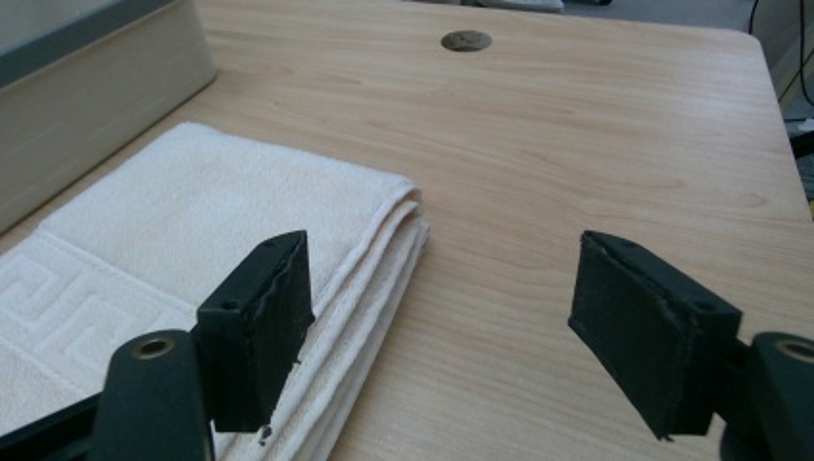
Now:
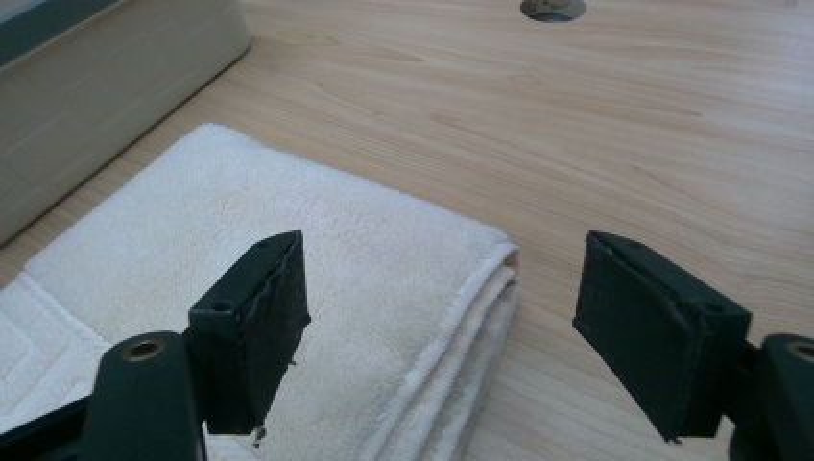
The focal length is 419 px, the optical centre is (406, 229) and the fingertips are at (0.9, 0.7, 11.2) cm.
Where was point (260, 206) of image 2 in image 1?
[229, 171]
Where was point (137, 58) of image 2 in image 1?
[121, 81]
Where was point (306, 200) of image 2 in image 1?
[265, 166]
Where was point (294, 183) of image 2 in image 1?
[256, 155]
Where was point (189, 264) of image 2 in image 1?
[175, 212]
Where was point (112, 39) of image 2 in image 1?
[100, 65]
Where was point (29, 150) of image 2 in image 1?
[28, 153]
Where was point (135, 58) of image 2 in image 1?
[119, 81]
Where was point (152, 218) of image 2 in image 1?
[144, 184]
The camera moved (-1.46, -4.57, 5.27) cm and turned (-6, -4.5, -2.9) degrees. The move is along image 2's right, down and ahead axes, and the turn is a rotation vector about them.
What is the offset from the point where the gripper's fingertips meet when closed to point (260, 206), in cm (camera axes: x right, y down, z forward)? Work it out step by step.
Same point in image 1: (229, 171)
Lens distortion: small
With the camera's turn undone = (229, 171) rotated by (6, 4.5, 2.9) degrees = (268, 120)
Parallax in y = 120 - 206 = -86 px
Pixels from centre = 120 - 229 = -109 px
Depth = (focal length * move down - pixels from centre * move ahead) / parallax = (419 * (-4.57) - (-109) * 5.27) / (-86) = (-1914.83 - (-574.43)) / (-86) = -1340.4 / (-86) = 15.6 cm
Right of the camera = (x - centre x) * depth / focal length = (260 - 406) * 15.6 / 419 = -5.4 cm
Down from the camera = (y - centre y) * depth / focal length = (206 - 229) * 15.6 / 419 = -0.9 cm
From the fingertips = (right, down, depth) - fingertips = (-5.4, -0.9, 15.6) - (0.9, 0.7, 11.2) = (-6.3, -1.6, 4.4) cm
Between the fingers? no
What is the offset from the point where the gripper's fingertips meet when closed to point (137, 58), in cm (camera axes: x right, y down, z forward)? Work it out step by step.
Same point in image 1: (121, 81)
Lens distortion: small
With the camera's turn undone = (121, 81) rotated by (6, 4.5, 2.9) degrees = (164, 25)
Parallax in y = 25 - 58 = -33 px
Pixels from centre = 25 - 229 = -204 px
Depth = (focal length * move down - pixels from centre * move ahead) / parallax = (419 * (-4.57) - (-204) * 5.27) / (-33) = (-1914.83 - (-1075.08)) / (-33) = -839.75 / (-33) = 25.4 cm
Right of the camera ~ -16.5 cm
Down from the camera ~ -10.5 cm
From the fingertips = (right, down, depth) - fingertips = (-16.5, -10.5, 25.4) - (0.9, 0.7, 11.2) = (-17.4, -11.2, 14.2) cm
Between the fingers? no
